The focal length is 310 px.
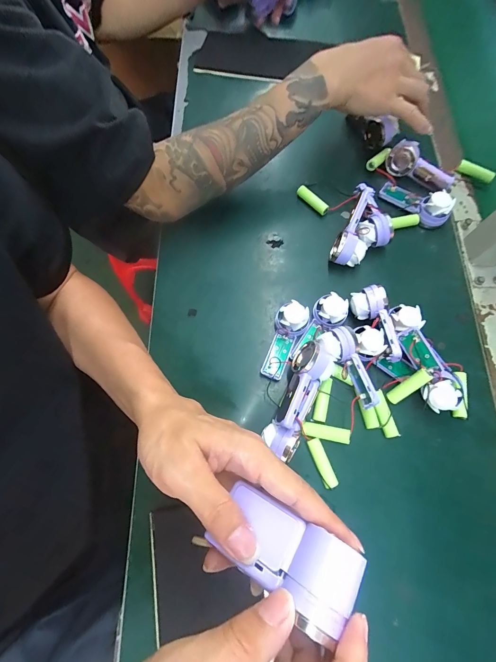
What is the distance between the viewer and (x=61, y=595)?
330mm

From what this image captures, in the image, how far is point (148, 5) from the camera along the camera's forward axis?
0.620 meters

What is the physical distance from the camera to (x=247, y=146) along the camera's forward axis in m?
0.367

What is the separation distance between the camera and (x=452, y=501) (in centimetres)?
31.9

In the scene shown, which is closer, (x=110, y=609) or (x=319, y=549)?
(x=319, y=549)

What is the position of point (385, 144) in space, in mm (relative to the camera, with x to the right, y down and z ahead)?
(211, -287, 470)

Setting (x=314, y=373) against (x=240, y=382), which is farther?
(x=240, y=382)

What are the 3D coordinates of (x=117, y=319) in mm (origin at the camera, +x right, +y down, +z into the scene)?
(-144, -13, 336)

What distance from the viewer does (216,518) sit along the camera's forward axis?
0.601ft

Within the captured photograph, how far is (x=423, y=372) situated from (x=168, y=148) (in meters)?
0.373

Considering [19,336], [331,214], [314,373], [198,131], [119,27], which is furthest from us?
[119,27]

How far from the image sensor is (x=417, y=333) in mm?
333

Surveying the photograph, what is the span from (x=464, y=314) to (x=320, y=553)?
33.8 cm

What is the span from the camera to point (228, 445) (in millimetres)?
204

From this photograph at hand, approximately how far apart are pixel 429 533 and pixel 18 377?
41.9 centimetres

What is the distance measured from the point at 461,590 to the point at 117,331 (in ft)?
1.380

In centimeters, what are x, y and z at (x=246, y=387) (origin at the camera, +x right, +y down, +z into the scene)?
(-0.2, 6.6, 35.8)

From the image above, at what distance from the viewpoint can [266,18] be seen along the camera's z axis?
1.938ft

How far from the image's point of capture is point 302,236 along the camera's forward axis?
42.4 centimetres

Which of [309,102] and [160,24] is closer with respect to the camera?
[309,102]

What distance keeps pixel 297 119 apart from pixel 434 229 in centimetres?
23.2

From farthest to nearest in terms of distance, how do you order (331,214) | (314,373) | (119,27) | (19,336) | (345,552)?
(119,27), (331,214), (314,373), (19,336), (345,552)

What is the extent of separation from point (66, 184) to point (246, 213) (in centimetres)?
23.4
